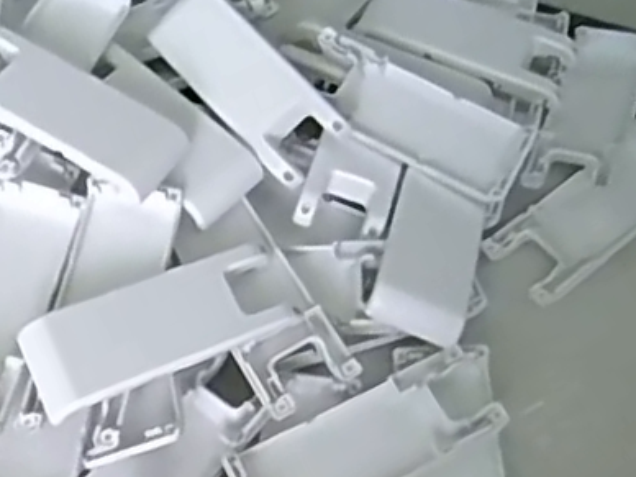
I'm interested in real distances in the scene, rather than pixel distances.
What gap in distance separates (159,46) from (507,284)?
18.7 centimetres

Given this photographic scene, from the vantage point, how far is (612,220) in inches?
16.81

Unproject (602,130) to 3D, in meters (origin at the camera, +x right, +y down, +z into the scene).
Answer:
(0.131, -0.050, 0.453)

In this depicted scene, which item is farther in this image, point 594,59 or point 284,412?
point 594,59

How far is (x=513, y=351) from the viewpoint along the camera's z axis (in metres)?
0.414

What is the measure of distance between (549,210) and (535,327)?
0.055 meters

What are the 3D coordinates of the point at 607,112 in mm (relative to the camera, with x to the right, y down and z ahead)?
(135, -59, 458)

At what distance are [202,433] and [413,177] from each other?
0.457 ft

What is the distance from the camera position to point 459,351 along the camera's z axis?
1.308 feet

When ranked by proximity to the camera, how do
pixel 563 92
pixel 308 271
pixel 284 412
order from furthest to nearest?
pixel 563 92, pixel 308 271, pixel 284 412

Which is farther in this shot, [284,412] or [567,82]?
[567,82]

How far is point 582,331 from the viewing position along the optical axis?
0.420 meters

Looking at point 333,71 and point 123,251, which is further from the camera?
point 333,71

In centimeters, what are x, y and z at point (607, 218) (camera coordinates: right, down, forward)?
(12.6, -0.9, 42.8)

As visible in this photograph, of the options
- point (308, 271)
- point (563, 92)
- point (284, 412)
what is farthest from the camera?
point (563, 92)

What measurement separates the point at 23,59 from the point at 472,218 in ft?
0.663

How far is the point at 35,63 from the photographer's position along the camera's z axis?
0.404 meters

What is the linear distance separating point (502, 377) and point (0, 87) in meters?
0.239

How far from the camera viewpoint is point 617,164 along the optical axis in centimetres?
44.1

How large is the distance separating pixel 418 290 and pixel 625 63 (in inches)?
6.70

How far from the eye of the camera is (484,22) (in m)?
0.465

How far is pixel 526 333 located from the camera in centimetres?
41.5

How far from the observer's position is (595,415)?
1.368 ft
